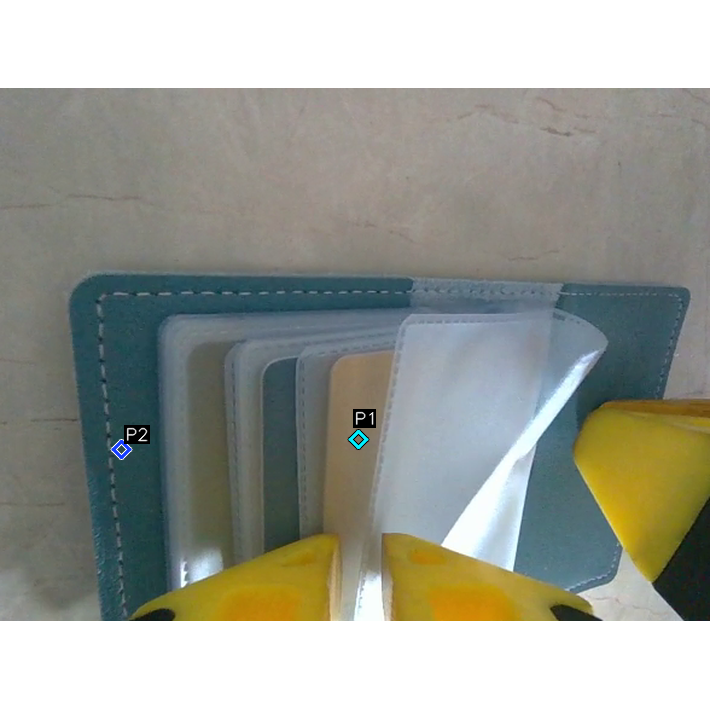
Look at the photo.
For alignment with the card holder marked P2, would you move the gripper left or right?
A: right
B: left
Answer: B: left
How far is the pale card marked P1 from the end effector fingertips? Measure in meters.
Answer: 0.023 m.
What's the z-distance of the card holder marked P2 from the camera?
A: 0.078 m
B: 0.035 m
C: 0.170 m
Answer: A: 0.078 m
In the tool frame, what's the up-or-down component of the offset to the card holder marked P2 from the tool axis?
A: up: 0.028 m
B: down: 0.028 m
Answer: A: up: 0.028 m
